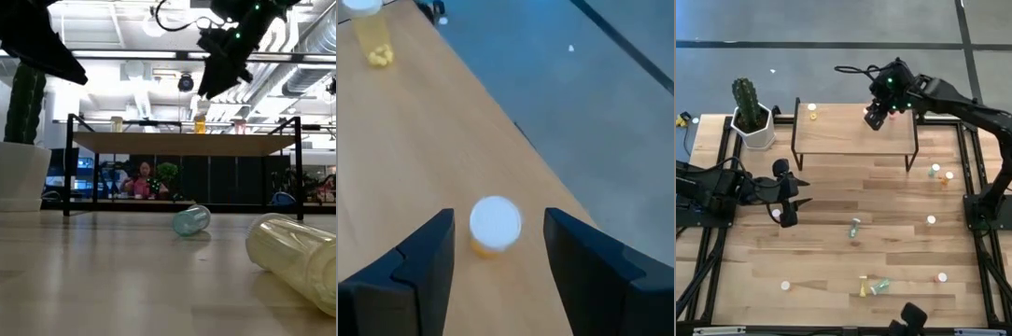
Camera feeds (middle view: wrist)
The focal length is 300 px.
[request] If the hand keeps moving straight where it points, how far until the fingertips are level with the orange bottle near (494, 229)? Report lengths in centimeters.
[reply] 3.3 cm.
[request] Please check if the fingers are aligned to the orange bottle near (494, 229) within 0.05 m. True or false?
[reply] True.
